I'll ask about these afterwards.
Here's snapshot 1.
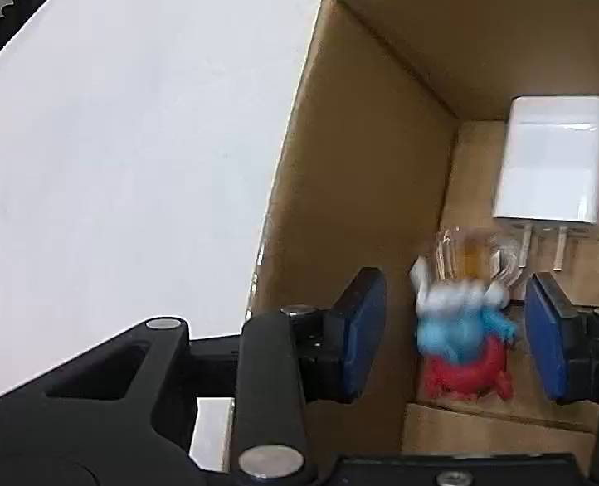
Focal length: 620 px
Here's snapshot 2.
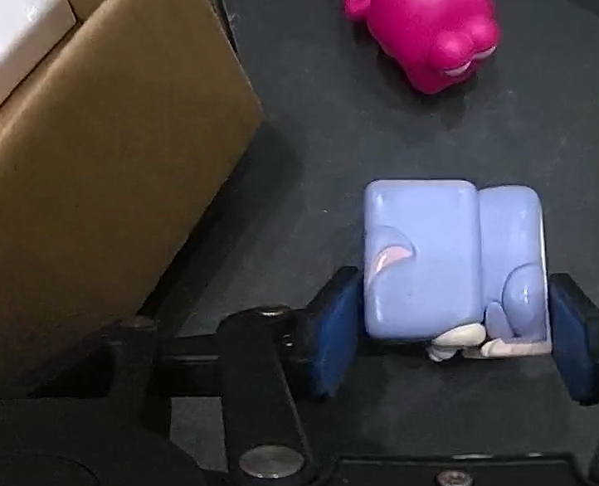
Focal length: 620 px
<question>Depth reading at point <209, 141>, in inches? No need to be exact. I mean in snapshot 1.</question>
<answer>14 inches</answer>
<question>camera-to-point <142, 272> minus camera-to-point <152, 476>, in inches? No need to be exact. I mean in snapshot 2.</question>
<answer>4 inches</answer>
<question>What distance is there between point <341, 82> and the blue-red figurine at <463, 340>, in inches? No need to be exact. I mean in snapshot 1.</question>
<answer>4 inches</answer>
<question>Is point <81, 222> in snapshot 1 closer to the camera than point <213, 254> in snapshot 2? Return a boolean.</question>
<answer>False</answer>
